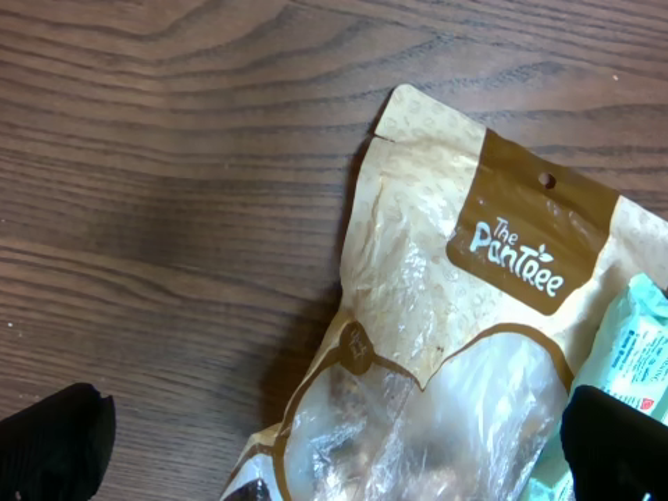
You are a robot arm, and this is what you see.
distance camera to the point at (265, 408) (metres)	0.223
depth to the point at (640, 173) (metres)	0.207
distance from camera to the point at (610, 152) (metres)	0.205
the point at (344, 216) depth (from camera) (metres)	0.207
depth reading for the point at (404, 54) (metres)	0.195
